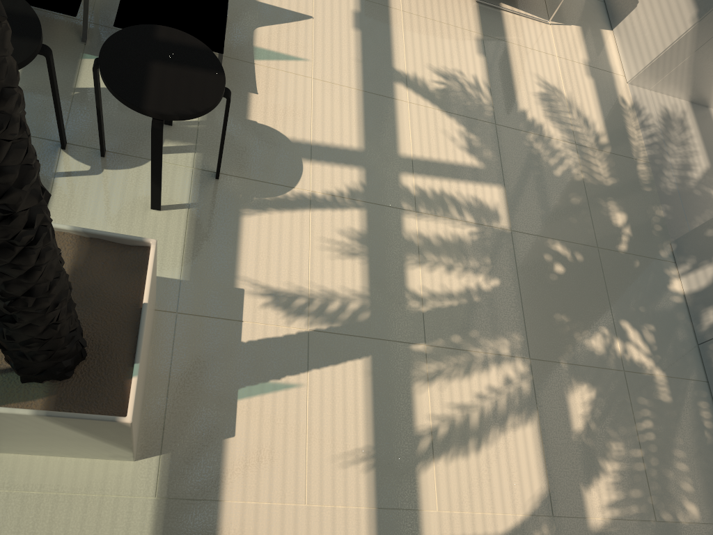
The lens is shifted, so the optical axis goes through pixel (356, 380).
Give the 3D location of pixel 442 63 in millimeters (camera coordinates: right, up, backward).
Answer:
(765, 2823, -5400)

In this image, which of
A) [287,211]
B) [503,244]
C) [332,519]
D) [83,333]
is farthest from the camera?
[503,244]

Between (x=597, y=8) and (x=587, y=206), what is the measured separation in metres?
2.91

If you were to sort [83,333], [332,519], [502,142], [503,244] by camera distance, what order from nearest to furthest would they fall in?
[83,333] → [332,519] → [503,244] → [502,142]

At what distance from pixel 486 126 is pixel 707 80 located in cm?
273

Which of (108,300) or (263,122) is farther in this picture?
(263,122)

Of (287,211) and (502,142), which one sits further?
(502,142)

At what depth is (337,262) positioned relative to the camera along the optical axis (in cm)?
420

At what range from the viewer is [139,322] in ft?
9.70

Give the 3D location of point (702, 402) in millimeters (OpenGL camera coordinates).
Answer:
(2707, -170, -4744)

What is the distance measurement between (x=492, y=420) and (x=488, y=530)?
0.74 metres

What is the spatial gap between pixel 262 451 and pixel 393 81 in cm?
344

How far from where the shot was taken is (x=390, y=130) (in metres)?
4.87

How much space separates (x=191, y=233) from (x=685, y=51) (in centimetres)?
514

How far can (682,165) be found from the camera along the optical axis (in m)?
5.90

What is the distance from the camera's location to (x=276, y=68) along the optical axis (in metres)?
4.76

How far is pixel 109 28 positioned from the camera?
14.4 ft

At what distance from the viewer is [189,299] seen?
12.3 feet

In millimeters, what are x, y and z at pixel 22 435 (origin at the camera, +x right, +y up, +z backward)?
(-1564, -255, -2844)

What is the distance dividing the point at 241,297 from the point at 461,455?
1.74 meters

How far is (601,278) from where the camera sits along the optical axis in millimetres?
4943

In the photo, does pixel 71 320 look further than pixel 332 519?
No

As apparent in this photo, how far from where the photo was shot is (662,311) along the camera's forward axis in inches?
197
